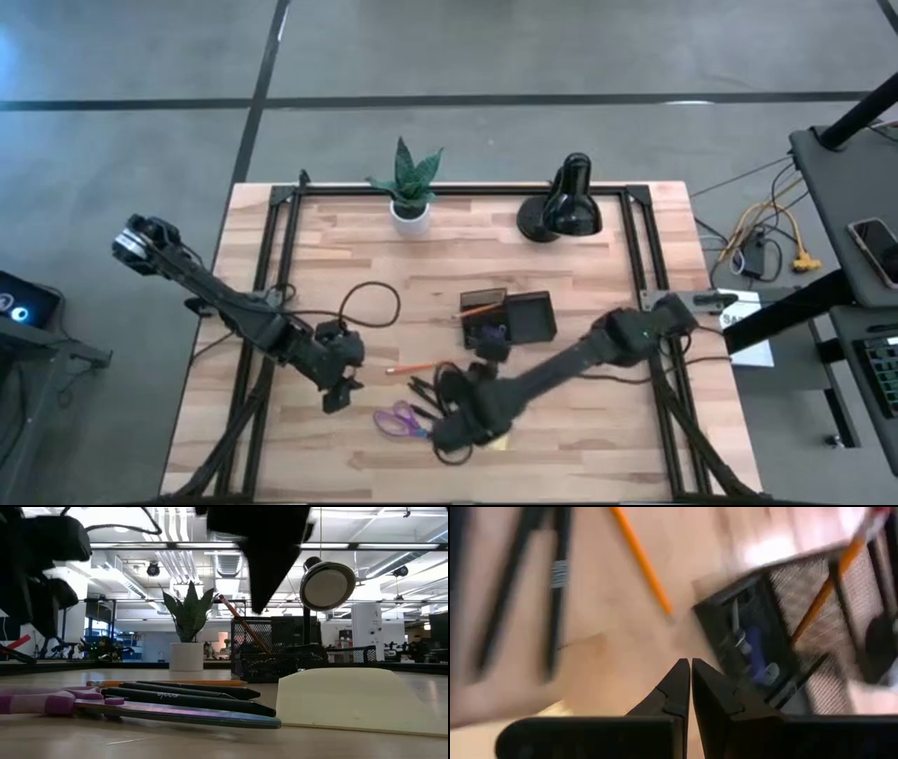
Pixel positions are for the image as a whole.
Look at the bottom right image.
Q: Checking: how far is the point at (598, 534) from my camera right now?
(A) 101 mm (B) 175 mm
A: B
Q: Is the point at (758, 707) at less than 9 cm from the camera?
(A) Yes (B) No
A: A
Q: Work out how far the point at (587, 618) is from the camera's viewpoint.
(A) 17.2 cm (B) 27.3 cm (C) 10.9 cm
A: A
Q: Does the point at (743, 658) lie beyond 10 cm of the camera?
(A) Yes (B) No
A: A
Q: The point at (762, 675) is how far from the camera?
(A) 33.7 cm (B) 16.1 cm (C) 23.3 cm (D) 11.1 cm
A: C
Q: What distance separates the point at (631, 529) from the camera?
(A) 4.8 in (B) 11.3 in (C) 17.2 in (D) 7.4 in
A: D
